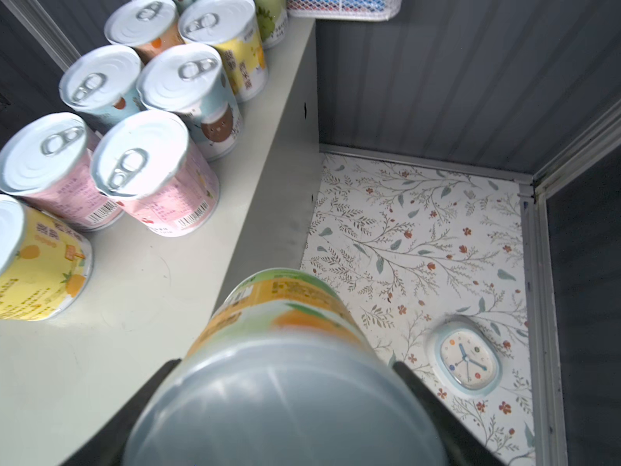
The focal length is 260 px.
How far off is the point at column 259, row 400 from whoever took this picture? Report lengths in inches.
That's 2.4 inches.
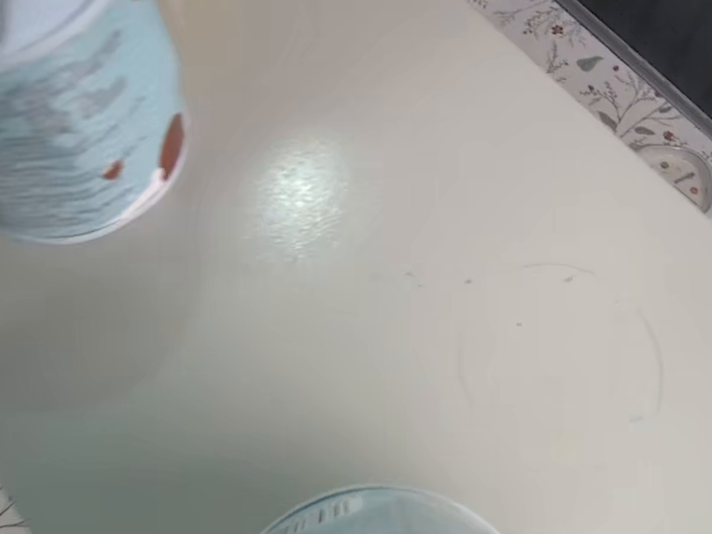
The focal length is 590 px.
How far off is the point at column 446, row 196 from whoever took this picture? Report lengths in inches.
That's 7.9 inches.
